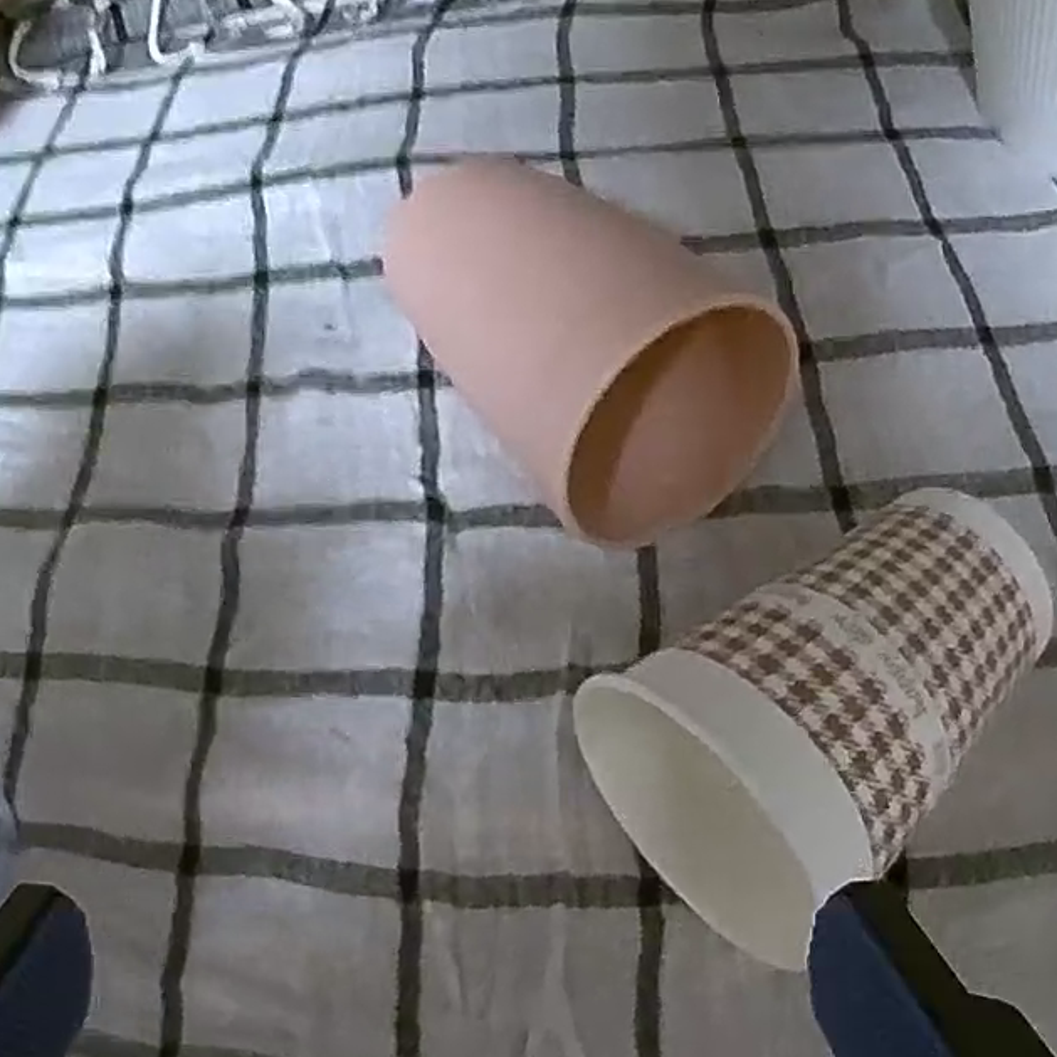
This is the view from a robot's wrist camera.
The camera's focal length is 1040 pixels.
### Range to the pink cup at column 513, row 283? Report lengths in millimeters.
242 millimeters.

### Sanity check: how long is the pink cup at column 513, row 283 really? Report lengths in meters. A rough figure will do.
0.12 meters.

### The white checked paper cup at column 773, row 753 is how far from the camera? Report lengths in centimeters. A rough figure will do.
17 centimeters.

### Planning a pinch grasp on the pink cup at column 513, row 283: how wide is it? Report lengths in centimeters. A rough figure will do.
7 centimeters.

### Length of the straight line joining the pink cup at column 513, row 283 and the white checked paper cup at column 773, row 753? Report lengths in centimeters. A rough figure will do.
13 centimeters.

